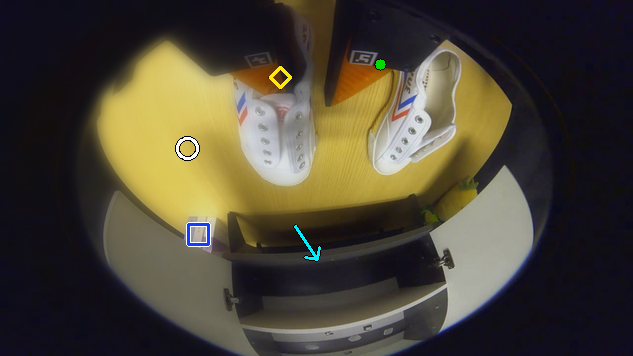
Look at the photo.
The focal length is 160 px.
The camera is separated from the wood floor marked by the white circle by 184 mm.
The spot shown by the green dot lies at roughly 64 mm from the camera.
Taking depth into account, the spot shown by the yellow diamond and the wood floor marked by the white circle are 199 mm apart.
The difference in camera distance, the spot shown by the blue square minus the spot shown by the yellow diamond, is 206 mm.
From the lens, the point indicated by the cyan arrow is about 280 mm away.
